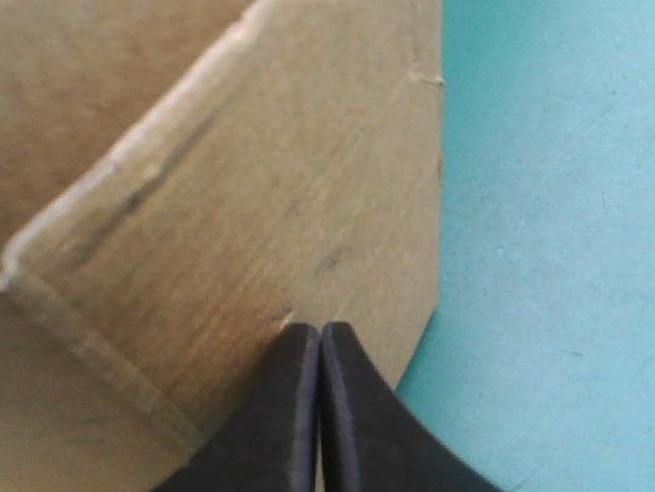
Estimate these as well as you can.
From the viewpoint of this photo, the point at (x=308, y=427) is 0.087 meters away.
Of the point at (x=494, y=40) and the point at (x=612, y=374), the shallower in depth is the point at (x=612, y=374).
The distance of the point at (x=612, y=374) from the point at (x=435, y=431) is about 0.069 meters.
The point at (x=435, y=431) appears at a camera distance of 0.237 meters.
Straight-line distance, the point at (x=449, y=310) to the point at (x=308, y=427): 0.174 meters.
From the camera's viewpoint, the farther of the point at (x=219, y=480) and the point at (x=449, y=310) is the point at (x=449, y=310).
